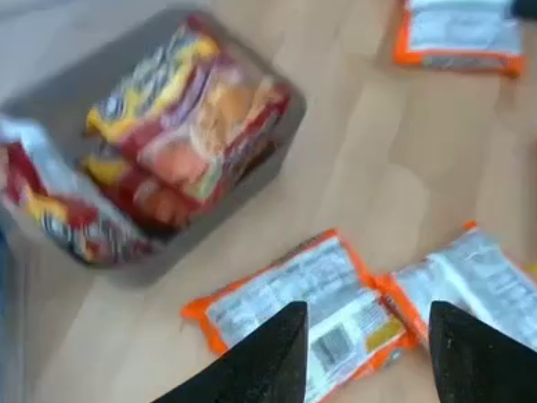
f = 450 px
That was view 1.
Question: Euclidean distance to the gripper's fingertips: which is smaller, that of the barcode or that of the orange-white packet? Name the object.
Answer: The barcode

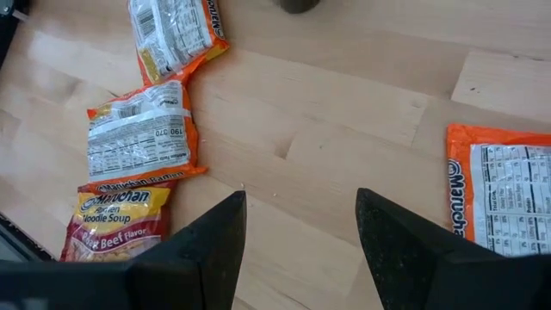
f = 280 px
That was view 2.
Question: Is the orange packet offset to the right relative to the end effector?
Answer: No

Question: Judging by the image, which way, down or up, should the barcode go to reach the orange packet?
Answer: Down

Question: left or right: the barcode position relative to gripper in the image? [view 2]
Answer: Left

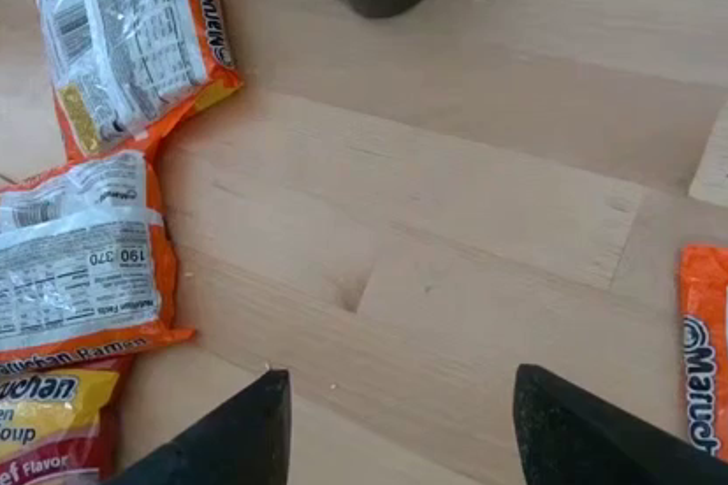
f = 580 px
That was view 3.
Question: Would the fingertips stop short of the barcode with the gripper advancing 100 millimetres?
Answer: Yes

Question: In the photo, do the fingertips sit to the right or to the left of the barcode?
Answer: Right

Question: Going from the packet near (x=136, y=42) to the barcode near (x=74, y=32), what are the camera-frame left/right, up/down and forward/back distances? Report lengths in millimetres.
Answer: Left by 40 millimetres, up by 12 millimetres, forward by 14 millimetres

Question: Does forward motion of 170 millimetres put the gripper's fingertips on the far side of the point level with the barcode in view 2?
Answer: No

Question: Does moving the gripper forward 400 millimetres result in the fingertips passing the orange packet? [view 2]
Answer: Yes

